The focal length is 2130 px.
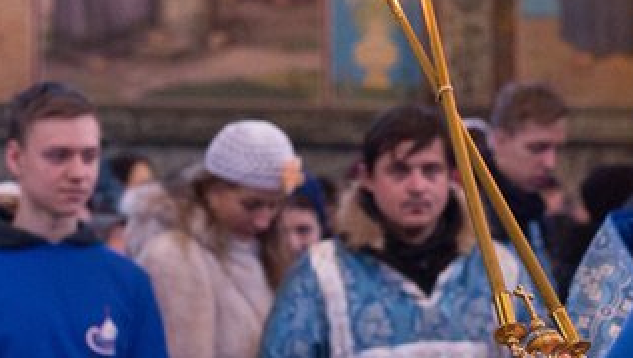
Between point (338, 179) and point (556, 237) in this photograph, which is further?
point (338, 179)

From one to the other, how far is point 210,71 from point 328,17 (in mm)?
818

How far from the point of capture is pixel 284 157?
590 cm

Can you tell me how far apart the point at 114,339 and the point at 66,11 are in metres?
6.99

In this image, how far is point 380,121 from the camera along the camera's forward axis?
5552 millimetres

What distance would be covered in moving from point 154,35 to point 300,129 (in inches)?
39.7

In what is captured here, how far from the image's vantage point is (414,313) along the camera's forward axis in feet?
18.0

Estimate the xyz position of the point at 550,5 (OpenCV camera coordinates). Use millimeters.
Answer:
(1432, -1066, 12986)

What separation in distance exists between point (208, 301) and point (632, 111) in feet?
24.9

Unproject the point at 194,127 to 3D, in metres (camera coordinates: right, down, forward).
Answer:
(-0.70, -0.30, 12.26)

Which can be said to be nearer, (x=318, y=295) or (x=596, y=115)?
(x=318, y=295)

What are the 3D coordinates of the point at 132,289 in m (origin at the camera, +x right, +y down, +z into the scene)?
(-0.47, 0.28, 5.53)

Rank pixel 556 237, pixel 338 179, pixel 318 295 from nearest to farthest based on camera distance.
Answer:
pixel 318 295 → pixel 556 237 → pixel 338 179

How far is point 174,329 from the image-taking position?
19.1 ft

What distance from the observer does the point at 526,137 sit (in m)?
6.75

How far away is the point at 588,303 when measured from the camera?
15.0 ft

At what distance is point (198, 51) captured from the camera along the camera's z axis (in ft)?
41.0

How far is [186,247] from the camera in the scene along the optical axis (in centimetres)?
590

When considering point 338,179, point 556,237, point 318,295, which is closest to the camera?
point 318,295

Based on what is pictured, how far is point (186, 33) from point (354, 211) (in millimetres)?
7008

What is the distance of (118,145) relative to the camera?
39.6ft

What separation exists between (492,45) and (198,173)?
710 centimetres

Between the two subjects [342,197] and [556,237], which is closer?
[342,197]
